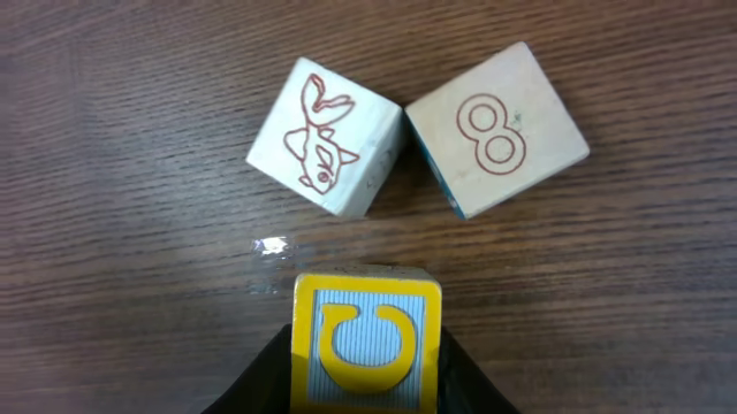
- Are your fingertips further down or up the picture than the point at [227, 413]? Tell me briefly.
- The fingertips are further up in the picture.
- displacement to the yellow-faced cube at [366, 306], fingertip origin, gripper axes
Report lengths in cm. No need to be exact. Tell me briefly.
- 0 cm right, 2 cm up and 1 cm back.
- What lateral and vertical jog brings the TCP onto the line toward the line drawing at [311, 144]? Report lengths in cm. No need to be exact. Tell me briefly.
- Approximately 1 cm left and 5 cm up.
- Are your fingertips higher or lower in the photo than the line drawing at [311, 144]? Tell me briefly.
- In the photo, the fingertips appear lower than the line drawing at [311, 144].
